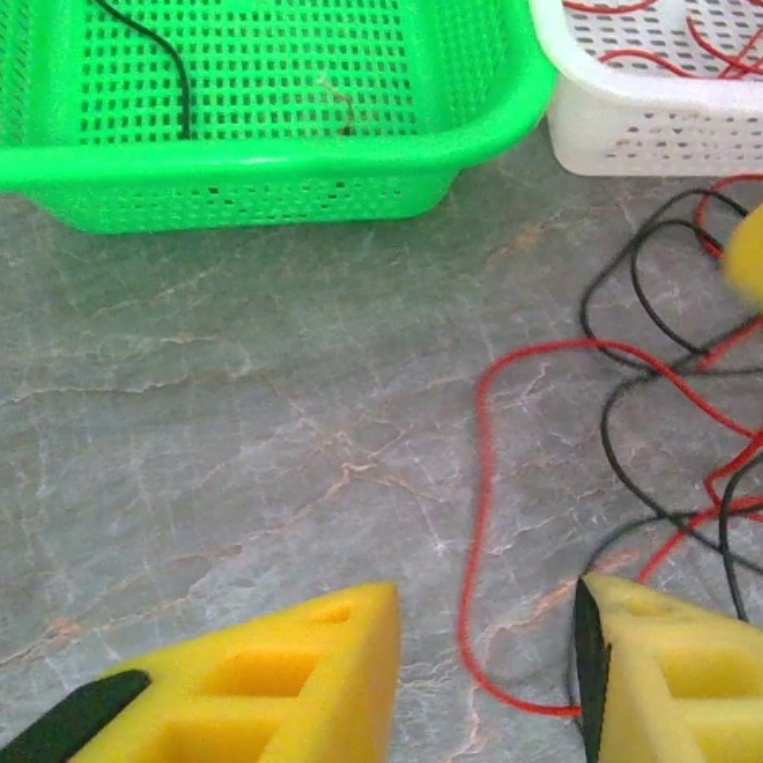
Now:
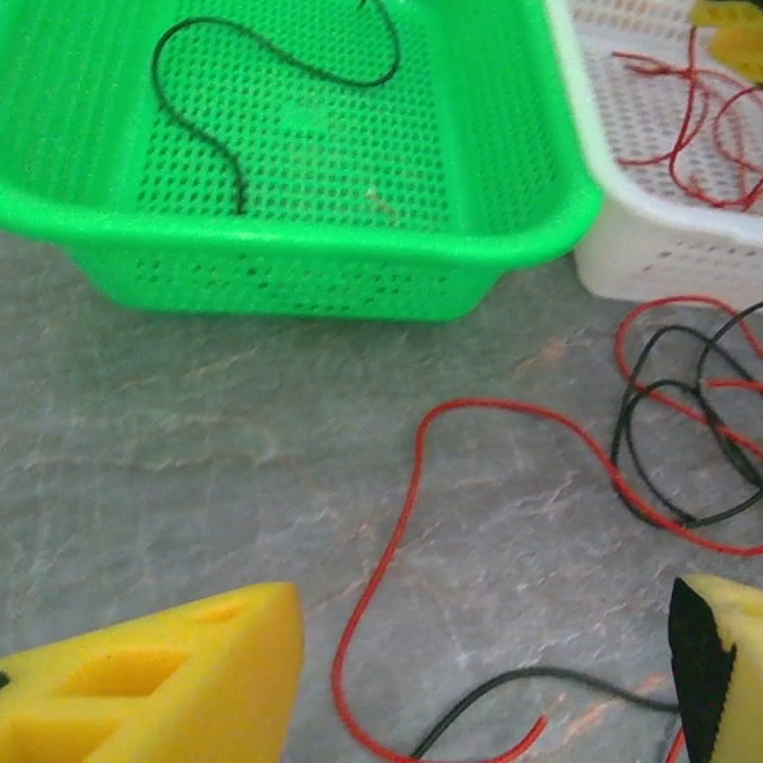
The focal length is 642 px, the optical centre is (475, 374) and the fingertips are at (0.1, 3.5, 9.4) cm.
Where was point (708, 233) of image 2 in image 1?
[673, 106]
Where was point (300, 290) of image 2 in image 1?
[259, 204]
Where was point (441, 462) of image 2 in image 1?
[414, 363]
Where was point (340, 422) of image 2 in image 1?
[312, 331]
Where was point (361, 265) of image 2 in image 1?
[318, 179]
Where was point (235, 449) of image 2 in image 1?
[210, 367]
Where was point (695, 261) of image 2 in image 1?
[668, 132]
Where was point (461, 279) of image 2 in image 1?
[417, 181]
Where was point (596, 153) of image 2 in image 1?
[549, 23]
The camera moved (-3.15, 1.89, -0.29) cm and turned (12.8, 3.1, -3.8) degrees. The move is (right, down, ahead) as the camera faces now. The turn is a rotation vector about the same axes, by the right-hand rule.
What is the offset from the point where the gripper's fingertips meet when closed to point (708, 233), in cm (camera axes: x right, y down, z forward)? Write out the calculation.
Match in image 1: (673, 106)
Lens distortion: small
With the camera's turn undone = (673, 106) rotated by (-12.8, -3.1, 3.8) degrees = (636, 276)
Disparity in x = 636 - 708 = -72 px
Pixels from centre = 636 - 475 = 161 px
Depth = (focal length * move right - pixels from centre * move ahead) / disparity = (642 * (-3.15) - 161 * (-0.29)) / (-72) = (-2022.3 - (-46.69)) / (-72) = -1975.61 / (-72) = 27.4 cm
Right of the camera = (x - centre x) * depth / focal length = (708 - 475) * 27.4 / 642 = 9.9 cm
Down from the camera = (y - centre y) * depth / focal length = (233 - 374) * 27.4 / 642 = -6.0 cm
From the fingertips = (right, down, depth) - fingertips = (9.9, -6.0, 27.4) - (0.1, 3.5, 9.4) = (9.8, -9.5, 18.0) cm
If I closed now, would that point be between the fingertips? no
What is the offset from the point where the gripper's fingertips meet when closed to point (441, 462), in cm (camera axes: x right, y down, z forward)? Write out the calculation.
Match in image 1: (414, 363)
Lens distortion: small
With the camera's turn undone = (414, 363) rotated by (-12.8, -3.1, 3.8) degrees = (373, 503)
Disparity in x = 373 - 441 = -68 px
Pixels from centre = 373 - 475 = -102 px
Depth = (focal length * move right - pixels from centre * move ahead) / disparity = (642 * (-3.15) - (-102) * (-0.29)) / (-68) = (-2022.3 - 29.58) / (-68) = -2051.88 / (-68) = 30.2 cm
Right of the camera = (x - centre x) * depth / focal length = (441 - 475) * 30.2 / 642 = -1.6 cm
Down from the camera = (y - centre y) * depth / focal length = (462 - 374) * 30.2 / 642 = 4.1 cm
From the fingertips = (right, down, depth) - fingertips = (-1.6, 4.1, 30.2) - (0.1, 3.5, 9.4) = (-1.7, 0.6, 20.8) cm
If I closed now, would that point be between the fingertips? no
